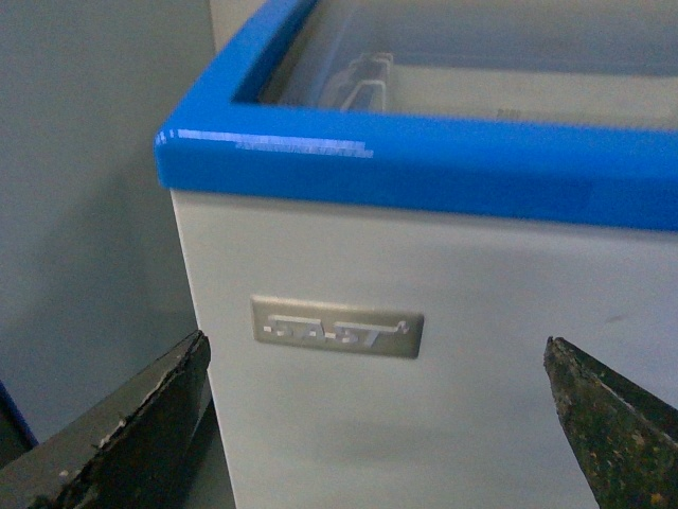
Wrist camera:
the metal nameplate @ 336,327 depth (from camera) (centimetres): 19.6
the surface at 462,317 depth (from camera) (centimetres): 18.2
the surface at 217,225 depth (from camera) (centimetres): 17.9
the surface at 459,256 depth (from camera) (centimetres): 16.8
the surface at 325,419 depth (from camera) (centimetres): 23.2
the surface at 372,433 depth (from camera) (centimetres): 23.2
